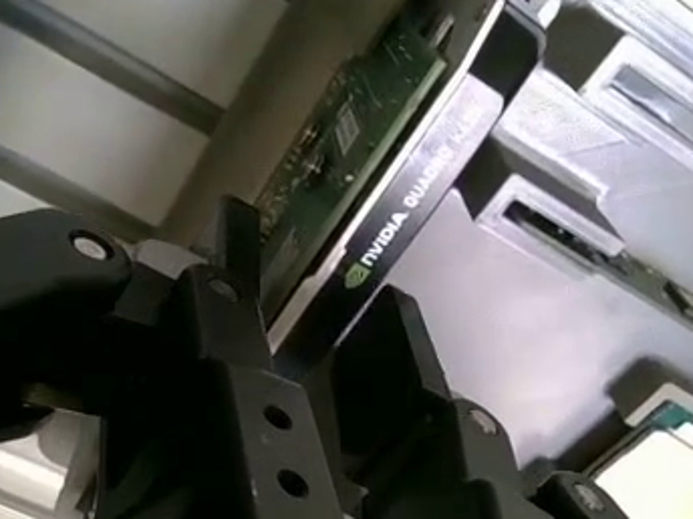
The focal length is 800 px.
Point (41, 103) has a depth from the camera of 198 mm.
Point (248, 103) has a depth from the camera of 199 mm.
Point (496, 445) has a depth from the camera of 116 mm.
